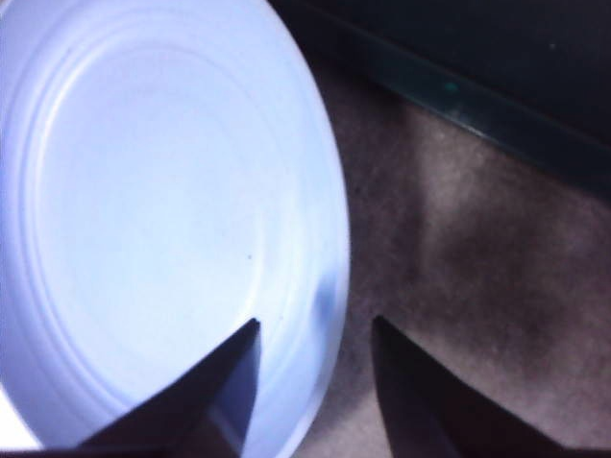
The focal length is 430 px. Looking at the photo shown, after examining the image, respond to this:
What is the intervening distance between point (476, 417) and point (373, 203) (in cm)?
6.9

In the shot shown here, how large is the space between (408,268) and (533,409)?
48 millimetres

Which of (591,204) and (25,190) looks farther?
(25,190)

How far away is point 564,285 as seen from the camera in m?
0.105

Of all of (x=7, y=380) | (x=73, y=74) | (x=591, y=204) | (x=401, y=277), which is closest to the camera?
(x=591, y=204)

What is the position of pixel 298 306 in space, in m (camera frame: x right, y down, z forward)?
(-0.002, 0.025, 0.137)

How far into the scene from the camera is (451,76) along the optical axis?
4.32 inches

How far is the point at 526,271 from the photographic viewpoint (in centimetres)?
10.9

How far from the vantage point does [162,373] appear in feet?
0.567

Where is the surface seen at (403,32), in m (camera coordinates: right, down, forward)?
(0.026, -0.053, 0.116)

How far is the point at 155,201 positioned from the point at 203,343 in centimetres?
5.6

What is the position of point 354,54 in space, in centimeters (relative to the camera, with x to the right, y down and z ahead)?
(1.4, -4.9, 12.1)

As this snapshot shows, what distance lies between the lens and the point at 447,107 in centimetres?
11.0

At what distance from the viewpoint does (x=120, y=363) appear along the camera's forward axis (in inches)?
7.24

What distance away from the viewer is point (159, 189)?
161mm

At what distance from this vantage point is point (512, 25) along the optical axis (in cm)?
10.3

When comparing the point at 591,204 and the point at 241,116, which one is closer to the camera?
the point at 591,204

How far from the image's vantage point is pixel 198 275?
157 mm

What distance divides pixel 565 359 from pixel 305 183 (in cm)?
8.2

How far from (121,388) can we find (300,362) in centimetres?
9.6

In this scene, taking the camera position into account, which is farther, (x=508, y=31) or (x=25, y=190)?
(x=25, y=190)

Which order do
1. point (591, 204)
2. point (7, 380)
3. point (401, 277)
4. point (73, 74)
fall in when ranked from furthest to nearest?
point (7, 380) → point (73, 74) → point (401, 277) → point (591, 204)

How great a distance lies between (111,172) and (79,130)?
25 millimetres
